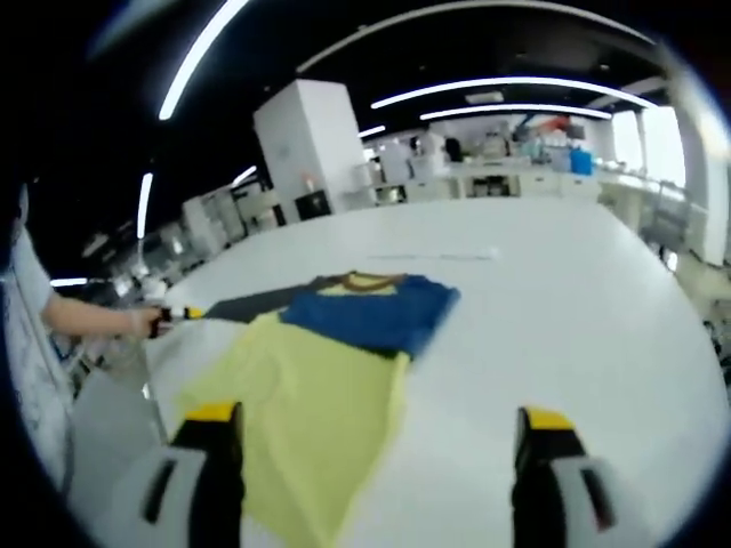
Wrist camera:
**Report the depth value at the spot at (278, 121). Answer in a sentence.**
From the lens, the spot at (278, 121) is about 2.388 m away.

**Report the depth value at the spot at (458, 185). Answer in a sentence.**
From the lens, the spot at (458, 185) is about 2.738 m away.

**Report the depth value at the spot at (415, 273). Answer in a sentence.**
From the lens, the spot at (415, 273) is about 0.458 m away.

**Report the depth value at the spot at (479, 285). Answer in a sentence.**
From the lens, the spot at (479, 285) is about 0.366 m away.

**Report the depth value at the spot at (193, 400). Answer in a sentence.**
From the lens, the spot at (193, 400) is about 0.279 m away.

